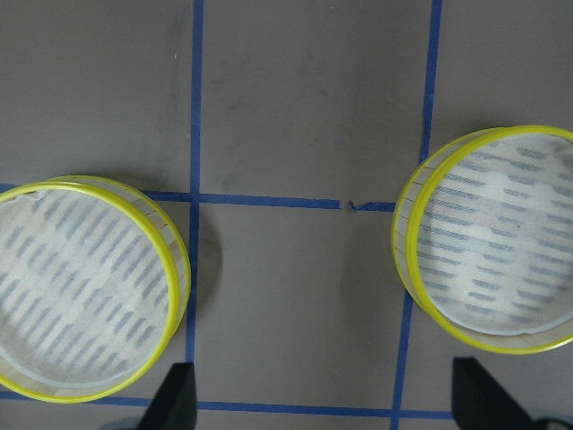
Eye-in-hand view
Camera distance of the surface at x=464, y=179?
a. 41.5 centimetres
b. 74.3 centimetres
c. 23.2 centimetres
a

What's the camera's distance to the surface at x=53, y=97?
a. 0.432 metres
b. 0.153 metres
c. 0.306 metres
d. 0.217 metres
a

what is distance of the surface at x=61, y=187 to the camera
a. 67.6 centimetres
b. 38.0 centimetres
b

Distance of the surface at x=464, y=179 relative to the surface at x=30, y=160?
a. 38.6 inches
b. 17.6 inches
b

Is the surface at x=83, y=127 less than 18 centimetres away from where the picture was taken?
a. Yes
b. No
b

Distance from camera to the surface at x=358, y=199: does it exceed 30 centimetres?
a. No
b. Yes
b

